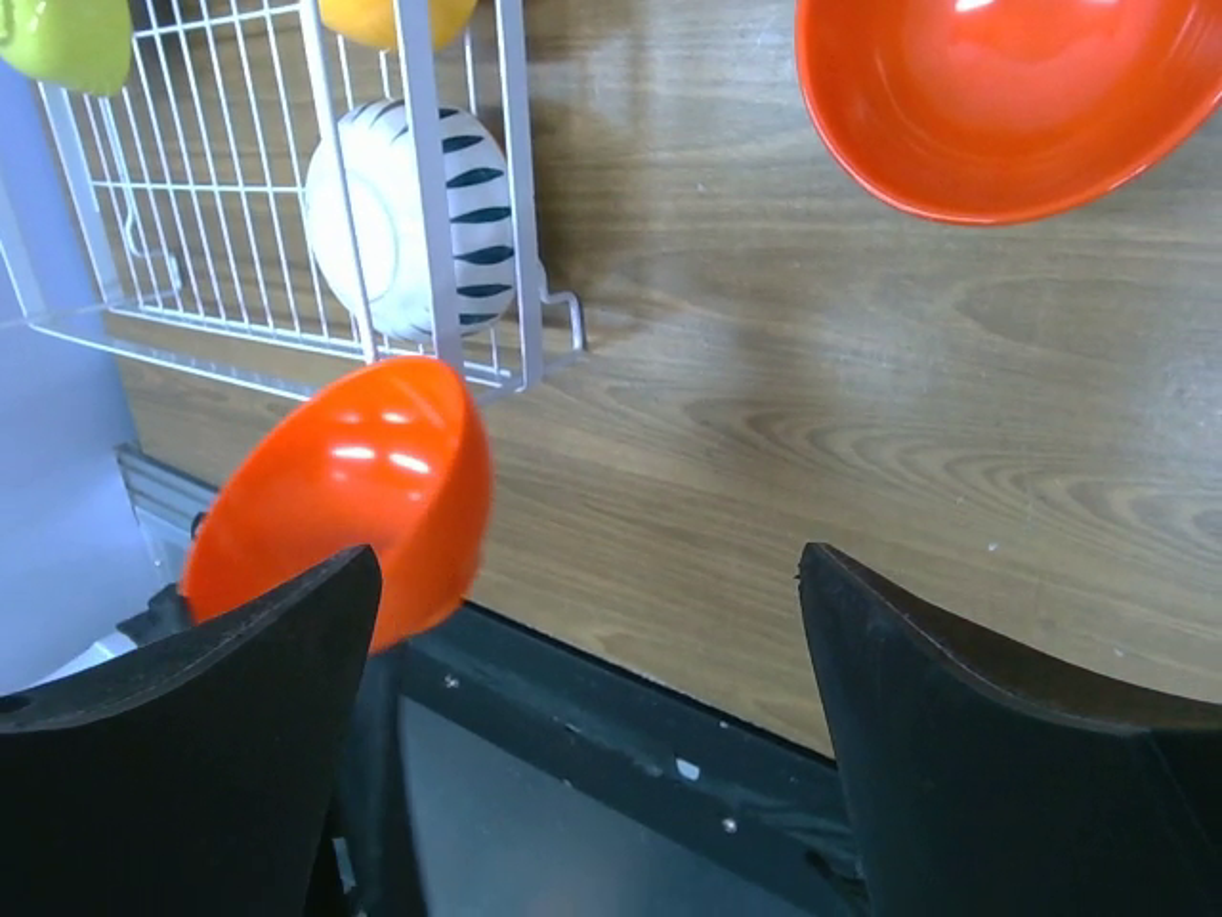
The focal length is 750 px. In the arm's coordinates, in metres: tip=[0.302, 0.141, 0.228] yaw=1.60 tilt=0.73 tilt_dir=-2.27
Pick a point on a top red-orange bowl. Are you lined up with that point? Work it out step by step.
Top red-orange bowl: at (978, 113)
Spot straight below the gripper: (884, 334)
Error right in the image ≈ 0.032 m
Error up in the image ≈ 0.083 m
Image right, in the arm's axes = (cos(yaw), sin(yaw)) = (cos(1.60), sin(1.60)) = (-0.029, 1.000)
Image up, in the arm's axes = (-sin(yaw), cos(yaw)) = (-1.000, -0.029)
Move = error right * image right + error up * image up = 0.032 * (-0.029, 1.000) + 0.083 * (-1.000, -0.029) = (-0.084, 0.030) m
Target = tip + move = (0.302, 0.141) + (-0.084, 0.030) = (0.218, 0.171) m
Distance to move = sqrt((-0.084)^2 + 0.030^2) = 0.089 m
Lined up (within 0.02 m)? 0.089 >= 0.02, so no
